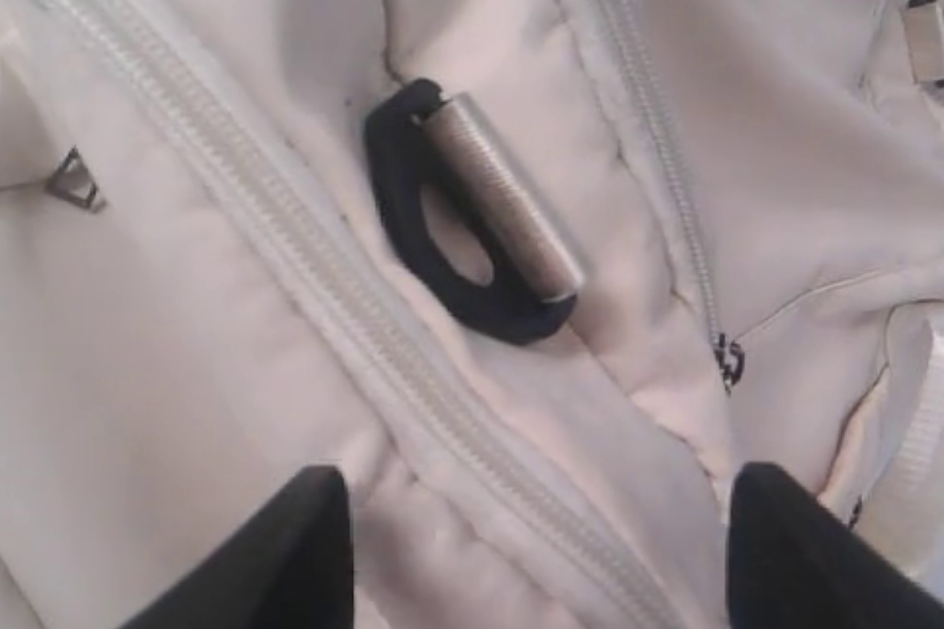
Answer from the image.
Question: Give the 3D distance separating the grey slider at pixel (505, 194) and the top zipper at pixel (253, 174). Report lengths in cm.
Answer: about 4.8 cm

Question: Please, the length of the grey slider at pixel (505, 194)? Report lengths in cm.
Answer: about 4.1 cm

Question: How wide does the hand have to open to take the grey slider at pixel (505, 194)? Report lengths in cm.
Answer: about 1.1 cm

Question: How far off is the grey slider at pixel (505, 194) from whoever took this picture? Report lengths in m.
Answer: about 0.169 m

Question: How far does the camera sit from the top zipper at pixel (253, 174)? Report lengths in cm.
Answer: about 13.5 cm

